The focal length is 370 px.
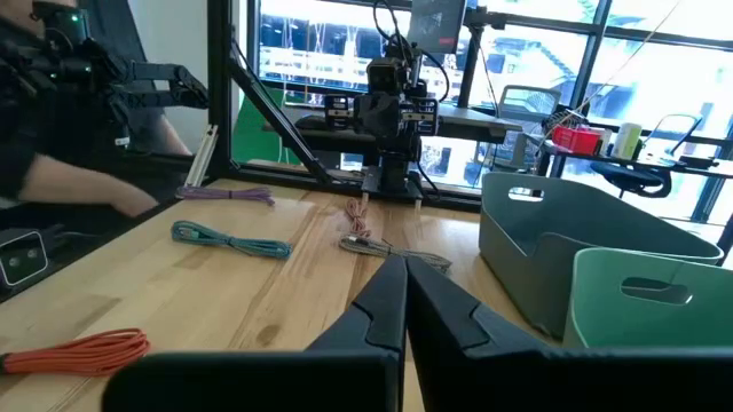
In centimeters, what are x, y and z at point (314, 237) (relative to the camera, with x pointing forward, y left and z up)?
(56.7, 9.0, -4.8)

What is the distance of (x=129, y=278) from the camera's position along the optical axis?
16.07 inches

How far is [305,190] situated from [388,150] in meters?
0.19

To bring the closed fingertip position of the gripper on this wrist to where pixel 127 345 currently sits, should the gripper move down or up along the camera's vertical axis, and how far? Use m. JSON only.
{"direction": "down", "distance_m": 0.095}

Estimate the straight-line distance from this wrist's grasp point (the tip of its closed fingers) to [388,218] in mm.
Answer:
566

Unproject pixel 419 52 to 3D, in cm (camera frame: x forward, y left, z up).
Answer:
(64.3, -8.0, 26.7)

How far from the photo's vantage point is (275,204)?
67.4 centimetres

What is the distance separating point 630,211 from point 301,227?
0.47m

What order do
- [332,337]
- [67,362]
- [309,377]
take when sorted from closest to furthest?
[309,377] < [332,337] < [67,362]

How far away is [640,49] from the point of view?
339.6 centimetres

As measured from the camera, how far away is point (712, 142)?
11.768 feet

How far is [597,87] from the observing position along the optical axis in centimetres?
353.7

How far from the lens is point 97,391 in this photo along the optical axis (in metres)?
0.27

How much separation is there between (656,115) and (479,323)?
454.3 centimetres

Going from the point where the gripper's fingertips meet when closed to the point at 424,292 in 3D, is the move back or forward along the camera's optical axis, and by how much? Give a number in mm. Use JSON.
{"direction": "back", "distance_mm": 28}

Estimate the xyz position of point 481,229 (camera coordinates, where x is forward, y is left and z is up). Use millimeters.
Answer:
(568, -165, -36)

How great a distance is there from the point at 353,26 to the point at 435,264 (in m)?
3.33

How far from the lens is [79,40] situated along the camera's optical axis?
0.61 meters

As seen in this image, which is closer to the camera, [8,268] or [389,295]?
[389,295]

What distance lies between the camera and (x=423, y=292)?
8.2 centimetres

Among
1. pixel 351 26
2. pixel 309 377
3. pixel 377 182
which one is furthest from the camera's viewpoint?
pixel 351 26

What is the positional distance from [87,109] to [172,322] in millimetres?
601

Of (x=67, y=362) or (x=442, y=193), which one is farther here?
(x=442, y=193)

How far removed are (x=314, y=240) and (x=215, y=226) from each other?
0.497 feet

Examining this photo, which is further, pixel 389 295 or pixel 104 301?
pixel 104 301

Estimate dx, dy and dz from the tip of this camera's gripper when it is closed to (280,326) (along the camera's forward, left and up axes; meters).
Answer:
(0.258, 0.103, -0.102)

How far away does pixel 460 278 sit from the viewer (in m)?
0.50
